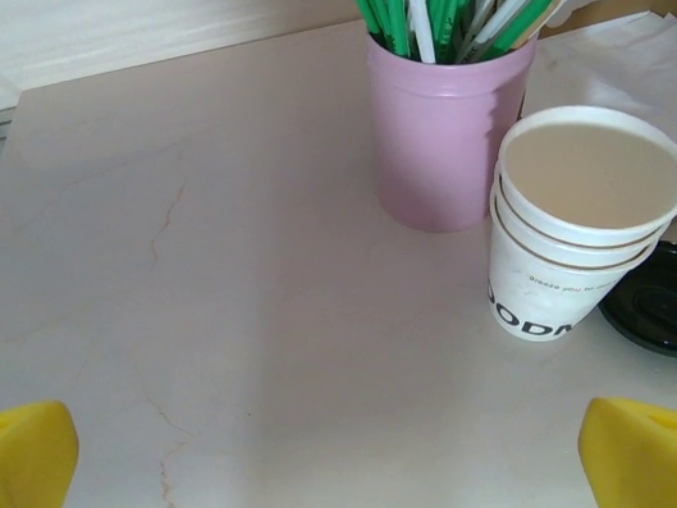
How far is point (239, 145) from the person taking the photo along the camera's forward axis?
1.626 ft

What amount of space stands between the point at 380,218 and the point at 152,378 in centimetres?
21.9

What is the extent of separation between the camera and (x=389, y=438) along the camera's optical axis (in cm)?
32.7

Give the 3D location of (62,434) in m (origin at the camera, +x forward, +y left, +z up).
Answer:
(0.090, 0.051, -0.033)

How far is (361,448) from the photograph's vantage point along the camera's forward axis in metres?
0.325

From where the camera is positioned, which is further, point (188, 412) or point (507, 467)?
point (188, 412)

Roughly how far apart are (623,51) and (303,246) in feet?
1.139

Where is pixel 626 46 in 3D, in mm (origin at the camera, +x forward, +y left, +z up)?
(469, -268, 193)

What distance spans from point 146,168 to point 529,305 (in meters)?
0.374

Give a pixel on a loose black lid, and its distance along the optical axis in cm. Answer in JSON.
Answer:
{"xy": [676, 303], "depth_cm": 35.1}

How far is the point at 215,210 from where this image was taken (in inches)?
17.74

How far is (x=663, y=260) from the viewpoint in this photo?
362 mm

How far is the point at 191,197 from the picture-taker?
0.462 m

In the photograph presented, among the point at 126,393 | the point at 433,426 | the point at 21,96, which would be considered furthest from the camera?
the point at 21,96

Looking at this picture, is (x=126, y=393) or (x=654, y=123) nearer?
(x=126, y=393)

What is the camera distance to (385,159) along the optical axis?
383 mm

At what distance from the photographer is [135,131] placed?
1.719 ft

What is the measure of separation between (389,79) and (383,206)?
0.137 meters
